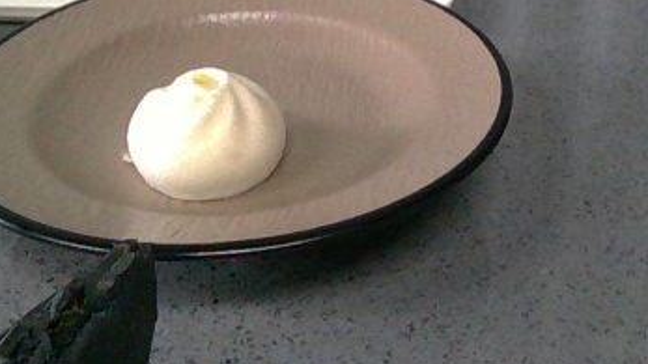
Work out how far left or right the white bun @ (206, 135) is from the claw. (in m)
Maybe 0.070m to the left.

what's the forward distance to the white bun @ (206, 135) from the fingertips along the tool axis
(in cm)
Something like 14.3cm.

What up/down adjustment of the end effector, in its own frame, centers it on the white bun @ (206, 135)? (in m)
Move the gripper 0.072m down.

